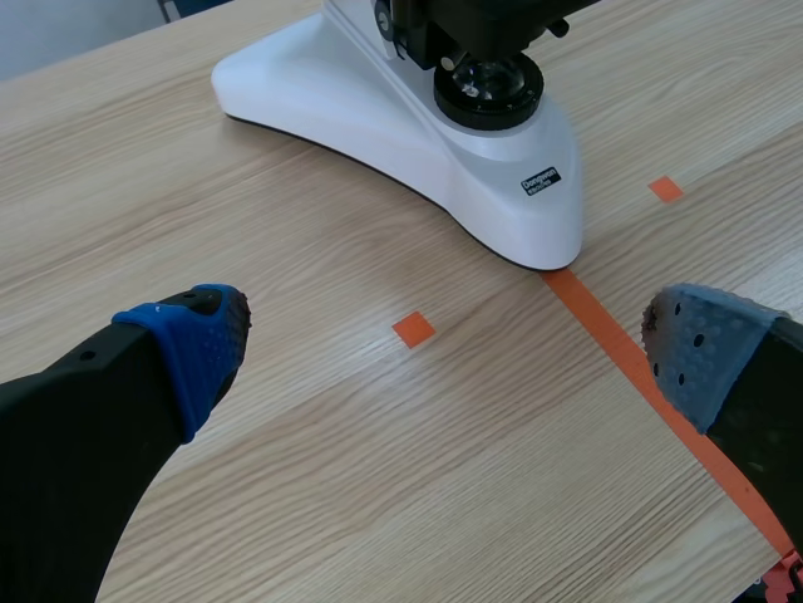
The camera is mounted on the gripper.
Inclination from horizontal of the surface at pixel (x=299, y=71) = 20 degrees
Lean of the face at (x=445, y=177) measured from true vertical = 12 degrees
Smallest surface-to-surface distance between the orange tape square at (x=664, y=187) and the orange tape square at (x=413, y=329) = 19.6 centimeters
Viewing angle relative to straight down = 29 degrees
